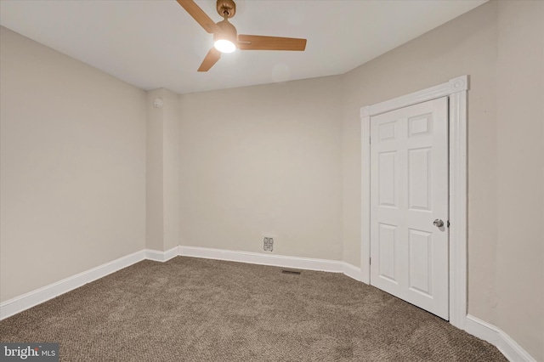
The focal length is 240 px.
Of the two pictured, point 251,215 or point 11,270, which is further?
point 251,215

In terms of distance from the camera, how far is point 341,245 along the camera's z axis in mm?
3271

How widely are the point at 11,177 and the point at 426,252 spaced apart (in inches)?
159

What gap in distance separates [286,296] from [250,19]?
8.98 feet

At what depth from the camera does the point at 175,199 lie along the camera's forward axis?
13.0 feet

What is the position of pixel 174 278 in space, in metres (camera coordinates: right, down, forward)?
(-1.25, 1.25, 3.09)

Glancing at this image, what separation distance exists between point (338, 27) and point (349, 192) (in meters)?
1.87

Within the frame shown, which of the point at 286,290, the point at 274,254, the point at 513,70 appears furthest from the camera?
the point at 274,254

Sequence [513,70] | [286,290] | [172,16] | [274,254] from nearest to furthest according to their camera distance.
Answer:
[513,70], [172,16], [286,290], [274,254]

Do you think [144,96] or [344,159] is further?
[144,96]

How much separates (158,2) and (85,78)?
5.72 ft

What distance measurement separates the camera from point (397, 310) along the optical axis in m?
2.34

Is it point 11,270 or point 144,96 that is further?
point 144,96

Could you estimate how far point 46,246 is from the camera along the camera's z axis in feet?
8.38

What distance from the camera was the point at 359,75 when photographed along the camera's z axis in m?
3.02

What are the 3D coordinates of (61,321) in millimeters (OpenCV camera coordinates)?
(-1874, 1253, 2143)

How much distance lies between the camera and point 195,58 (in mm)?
2797

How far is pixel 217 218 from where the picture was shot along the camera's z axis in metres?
3.84

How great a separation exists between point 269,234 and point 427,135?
7.71 feet

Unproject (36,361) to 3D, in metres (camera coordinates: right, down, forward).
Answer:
(-1.68, 1.29, 1.72)

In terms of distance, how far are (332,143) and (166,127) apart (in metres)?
2.56

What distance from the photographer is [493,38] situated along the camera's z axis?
1884 mm

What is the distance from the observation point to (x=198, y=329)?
2047 millimetres
